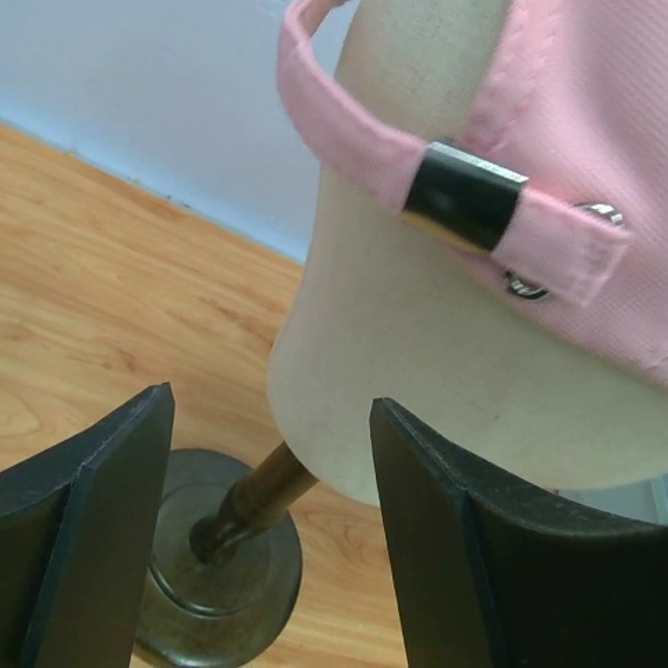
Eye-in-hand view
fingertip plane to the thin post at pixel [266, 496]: 4.9 cm
